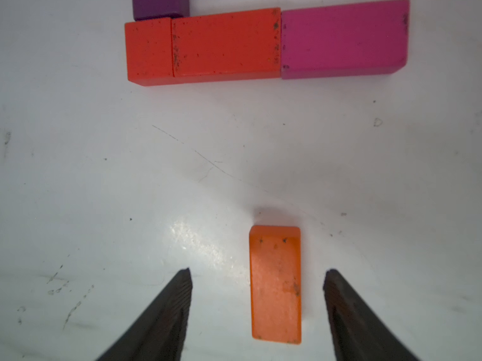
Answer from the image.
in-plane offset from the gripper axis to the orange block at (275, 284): Right by 10 millimetres; down by 21 millimetres
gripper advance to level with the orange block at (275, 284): 15 millimetres
